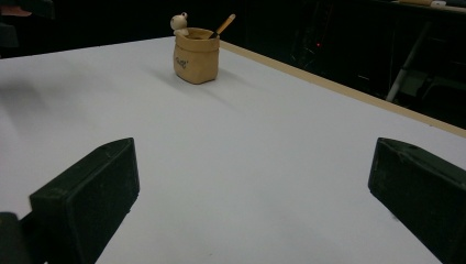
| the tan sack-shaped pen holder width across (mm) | 76 |
